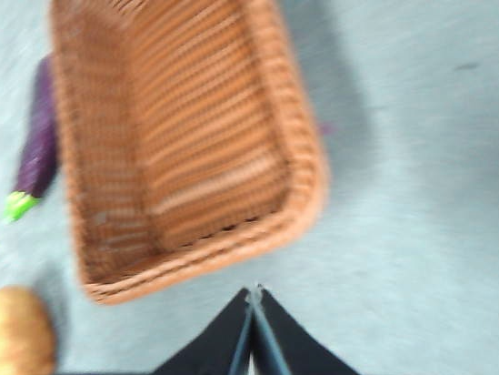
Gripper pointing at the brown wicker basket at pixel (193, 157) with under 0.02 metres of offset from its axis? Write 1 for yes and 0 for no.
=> 0
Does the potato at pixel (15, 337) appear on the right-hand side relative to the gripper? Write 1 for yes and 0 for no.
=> 0
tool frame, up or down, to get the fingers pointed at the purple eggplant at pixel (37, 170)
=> down
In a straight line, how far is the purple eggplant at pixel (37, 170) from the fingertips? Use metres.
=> approx. 0.365 metres
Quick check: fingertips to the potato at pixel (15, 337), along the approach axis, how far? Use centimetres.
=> approx. 19.7 centimetres
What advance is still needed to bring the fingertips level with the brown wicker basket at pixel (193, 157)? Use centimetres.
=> approx. 21.2 centimetres
